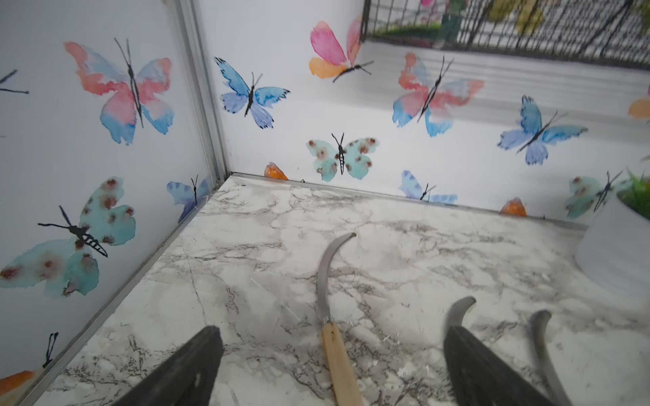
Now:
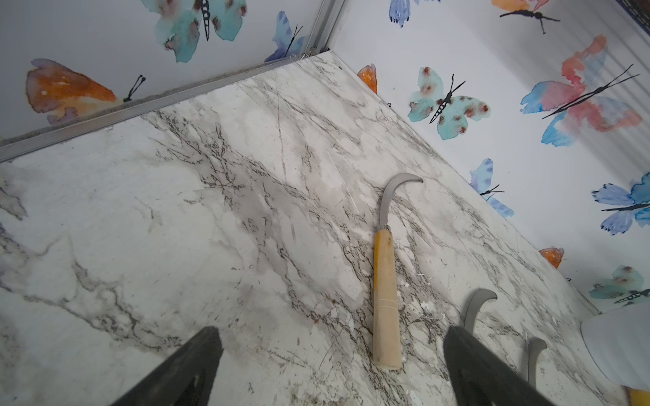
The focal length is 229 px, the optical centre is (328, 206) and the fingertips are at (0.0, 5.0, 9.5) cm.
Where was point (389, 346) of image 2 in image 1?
out of view
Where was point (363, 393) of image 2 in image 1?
out of view
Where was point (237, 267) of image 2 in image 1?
out of view
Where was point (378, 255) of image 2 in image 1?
[328, 358]
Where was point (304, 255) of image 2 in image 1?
out of view
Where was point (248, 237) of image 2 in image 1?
out of view
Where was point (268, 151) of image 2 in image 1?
[190, 324]
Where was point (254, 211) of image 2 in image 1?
out of view
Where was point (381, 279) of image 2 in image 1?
[337, 387]
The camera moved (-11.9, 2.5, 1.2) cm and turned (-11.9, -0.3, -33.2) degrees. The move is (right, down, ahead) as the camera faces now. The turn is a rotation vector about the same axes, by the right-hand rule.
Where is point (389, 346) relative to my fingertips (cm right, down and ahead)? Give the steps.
In image 1: out of view, so can't triangulate
Depth by eye ≈ 19.4 cm
Right of the camera ≈ 5.2 cm
Down from the camera ≈ 11.1 cm
Offset = (right, down, depth) - fingertips = (5.2, 11.1, 19.4) - (0.0, 5.0, 9.5) = (5.2, 6.1, 9.9) cm
If I closed now, would that point be between the fingertips? no
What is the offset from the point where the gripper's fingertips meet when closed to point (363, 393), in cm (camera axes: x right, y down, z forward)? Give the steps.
In image 1: out of view, so can't triangulate
Depth by eye ≈ 18.9 cm
Right of the camera ≈ 2.9 cm
Down from the camera ≈ 14.5 cm
Offset = (right, down, depth) - fingertips = (2.9, 14.5, 18.9) - (0.0, 5.0, 9.5) = (2.9, 9.5, 9.4) cm
If I closed now, would that point be between the fingertips? no
